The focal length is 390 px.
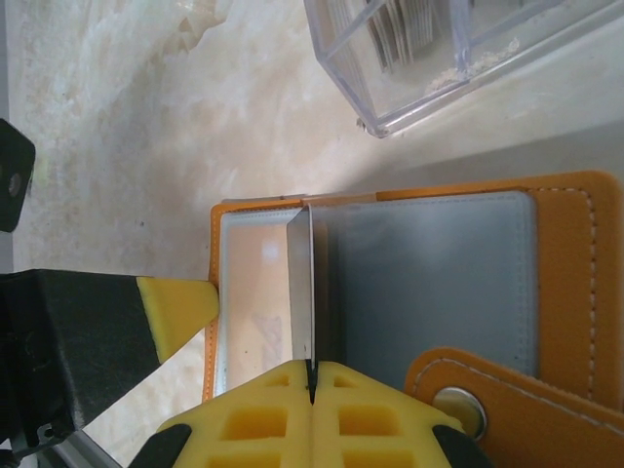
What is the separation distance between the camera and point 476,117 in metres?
0.104

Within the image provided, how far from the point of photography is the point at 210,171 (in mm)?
193

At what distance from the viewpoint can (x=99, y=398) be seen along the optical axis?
0.441 ft

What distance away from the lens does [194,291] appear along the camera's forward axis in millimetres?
166

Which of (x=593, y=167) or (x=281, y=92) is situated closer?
(x=593, y=167)

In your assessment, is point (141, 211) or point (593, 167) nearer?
point (593, 167)

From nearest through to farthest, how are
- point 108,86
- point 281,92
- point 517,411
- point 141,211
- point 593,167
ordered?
point 517,411, point 593,167, point 281,92, point 141,211, point 108,86

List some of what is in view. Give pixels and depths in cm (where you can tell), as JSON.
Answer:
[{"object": "thin grey plastic card", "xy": [300, 283], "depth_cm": 13.1}, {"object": "clear plastic box", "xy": [341, 58]}]

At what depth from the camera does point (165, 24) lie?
0.223 meters

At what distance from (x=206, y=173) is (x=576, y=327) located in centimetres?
16.9

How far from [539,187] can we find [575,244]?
0.55 inches

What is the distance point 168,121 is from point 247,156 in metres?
0.081

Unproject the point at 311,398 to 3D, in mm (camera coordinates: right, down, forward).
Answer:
(0, 30, 73)

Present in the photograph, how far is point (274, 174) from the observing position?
0.526 feet

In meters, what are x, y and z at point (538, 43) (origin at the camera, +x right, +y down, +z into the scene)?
(0.056, -0.048, 0.093)

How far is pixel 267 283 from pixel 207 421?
0.087 metres

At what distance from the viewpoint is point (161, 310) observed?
0.150 metres

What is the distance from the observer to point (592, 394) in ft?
0.242
